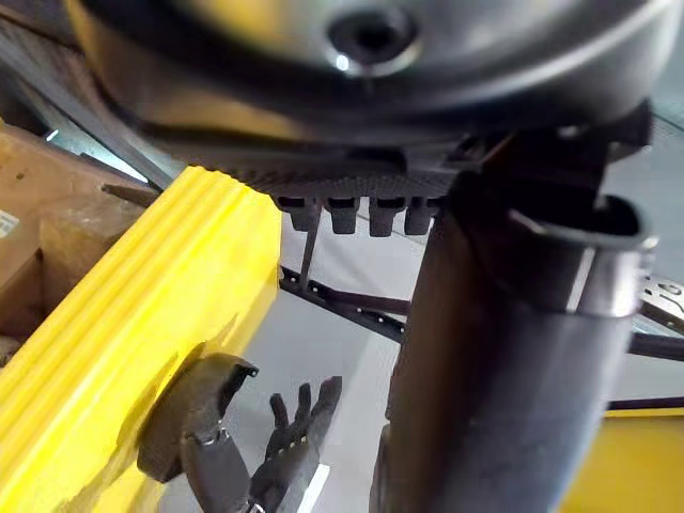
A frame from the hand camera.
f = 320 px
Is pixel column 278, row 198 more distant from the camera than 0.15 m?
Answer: No.
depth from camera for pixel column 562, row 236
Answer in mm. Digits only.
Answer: 41
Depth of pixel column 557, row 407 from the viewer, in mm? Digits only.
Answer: 48
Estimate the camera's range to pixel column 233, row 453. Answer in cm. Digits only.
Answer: 27.5
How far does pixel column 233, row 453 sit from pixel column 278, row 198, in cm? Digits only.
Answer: 26.4
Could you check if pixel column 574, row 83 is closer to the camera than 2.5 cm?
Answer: No.
